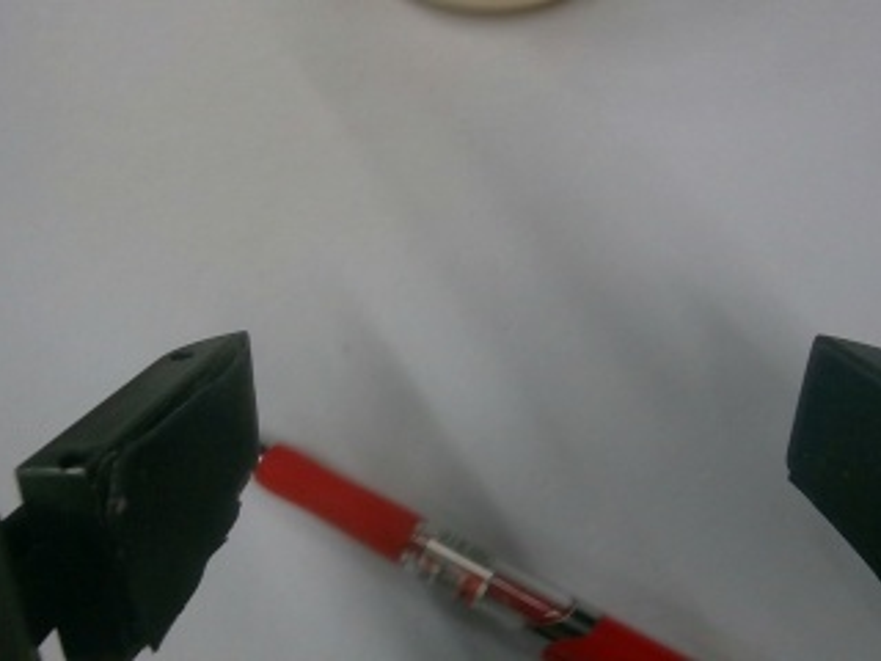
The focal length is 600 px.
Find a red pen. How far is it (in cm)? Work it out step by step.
Location: (334, 497)
Edges: (453, 594), (478, 548)
Apparent span = sqrt((478 - 453)^2 + (594 - 548)^2) = 52 px
True span: about 1.2 cm
Depth = focal length * true span / apparent span = 600 * 1.2 / 52 = 13.8 cm
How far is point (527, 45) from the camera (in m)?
0.193
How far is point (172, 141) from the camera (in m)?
0.183
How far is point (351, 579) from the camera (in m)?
0.139
